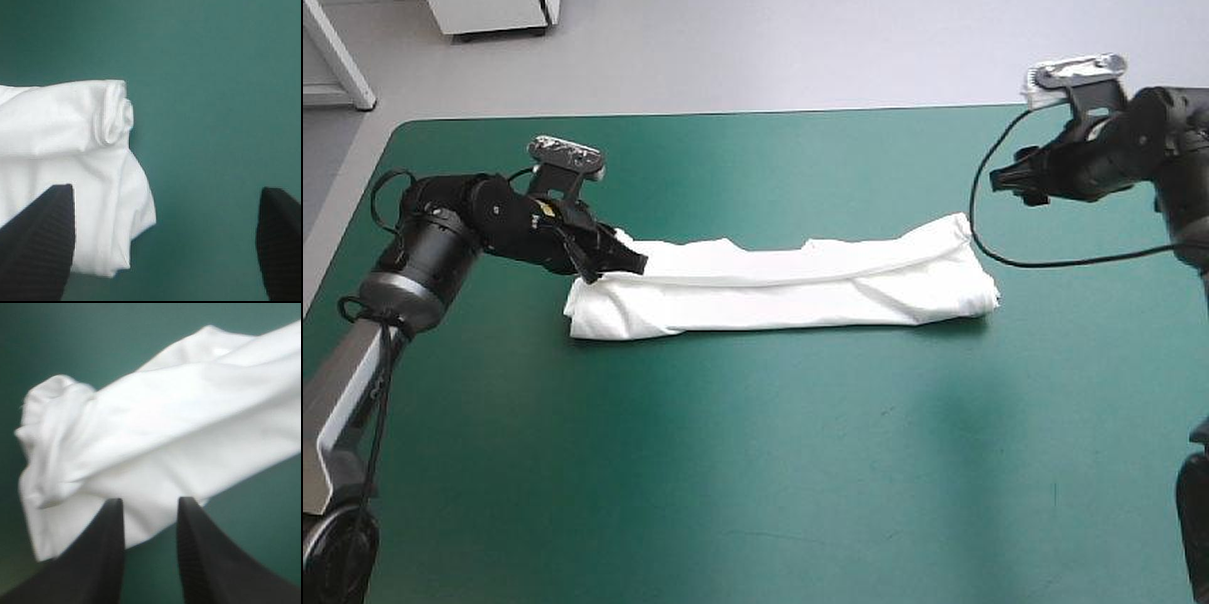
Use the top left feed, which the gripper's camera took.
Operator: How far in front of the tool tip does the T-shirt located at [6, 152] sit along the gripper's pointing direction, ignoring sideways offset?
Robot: 0.182 m in the pointing direction.
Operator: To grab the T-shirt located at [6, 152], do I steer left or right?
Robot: That's left.
